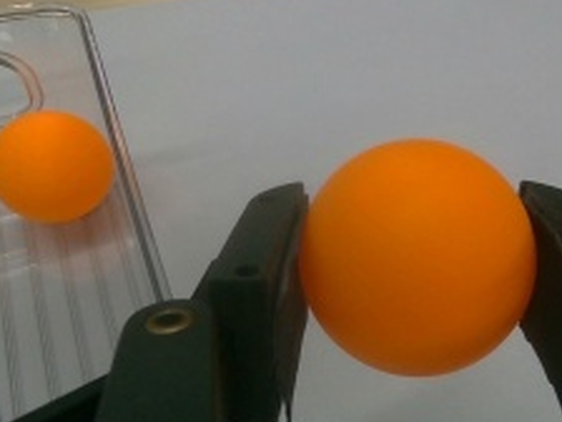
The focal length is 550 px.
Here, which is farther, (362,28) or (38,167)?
(362,28)

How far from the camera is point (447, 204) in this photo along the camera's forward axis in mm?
66

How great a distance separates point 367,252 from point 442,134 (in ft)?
0.687

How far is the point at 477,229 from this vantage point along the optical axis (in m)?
0.066

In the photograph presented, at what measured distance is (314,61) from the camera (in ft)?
0.942

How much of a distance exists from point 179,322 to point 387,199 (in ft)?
0.097

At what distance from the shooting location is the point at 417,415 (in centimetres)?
18.2

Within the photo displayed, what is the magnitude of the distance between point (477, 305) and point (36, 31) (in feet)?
0.581

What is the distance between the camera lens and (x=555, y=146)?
260 millimetres

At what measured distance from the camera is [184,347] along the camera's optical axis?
6.5cm

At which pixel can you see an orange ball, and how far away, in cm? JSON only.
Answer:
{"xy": [417, 257], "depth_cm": 6.6}

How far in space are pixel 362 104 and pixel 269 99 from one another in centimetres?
4.6

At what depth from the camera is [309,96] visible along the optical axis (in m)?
0.271

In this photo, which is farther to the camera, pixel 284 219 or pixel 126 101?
pixel 126 101

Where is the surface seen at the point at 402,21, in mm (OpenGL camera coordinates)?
(72, 113, -313)

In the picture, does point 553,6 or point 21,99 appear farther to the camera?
point 553,6

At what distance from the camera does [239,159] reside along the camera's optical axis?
0.805 ft

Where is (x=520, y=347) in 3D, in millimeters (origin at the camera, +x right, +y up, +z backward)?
(91, -52, -197)
